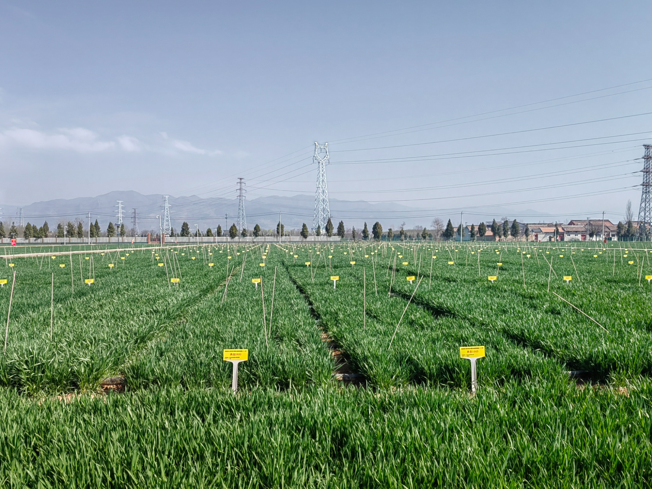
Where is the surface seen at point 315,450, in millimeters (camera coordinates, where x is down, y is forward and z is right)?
(1381, 2537, -73)

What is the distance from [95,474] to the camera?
7.39 feet

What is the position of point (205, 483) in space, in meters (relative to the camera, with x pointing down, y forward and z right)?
(1.37, 2.17, -0.69)

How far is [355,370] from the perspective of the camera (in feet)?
15.9

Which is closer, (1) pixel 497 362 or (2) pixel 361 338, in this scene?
(1) pixel 497 362

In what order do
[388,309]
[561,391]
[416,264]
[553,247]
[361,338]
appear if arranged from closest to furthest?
[561,391], [361,338], [388,309], [416,264], [553,247]

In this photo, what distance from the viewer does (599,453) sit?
7.99ft

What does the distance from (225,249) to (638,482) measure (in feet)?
112

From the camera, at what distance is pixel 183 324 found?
21.3 ft

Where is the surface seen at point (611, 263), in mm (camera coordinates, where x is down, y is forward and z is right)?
(946, 18615, 13903)

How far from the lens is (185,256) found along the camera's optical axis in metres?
26.0

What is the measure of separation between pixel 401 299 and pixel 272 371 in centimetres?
494

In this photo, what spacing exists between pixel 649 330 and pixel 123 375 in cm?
744

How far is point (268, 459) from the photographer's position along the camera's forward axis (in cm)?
235

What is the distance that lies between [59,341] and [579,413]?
19.6 ft

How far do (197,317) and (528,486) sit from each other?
5.99 m

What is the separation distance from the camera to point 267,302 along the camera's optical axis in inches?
326

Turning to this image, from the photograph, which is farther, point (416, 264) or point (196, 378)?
point (416, 264)

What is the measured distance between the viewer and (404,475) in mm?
2316

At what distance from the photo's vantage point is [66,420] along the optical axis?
2.99m

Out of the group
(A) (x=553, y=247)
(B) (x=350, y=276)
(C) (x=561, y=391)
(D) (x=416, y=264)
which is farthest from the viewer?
(A) (x=553, y=247)

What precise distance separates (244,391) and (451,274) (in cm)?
1130
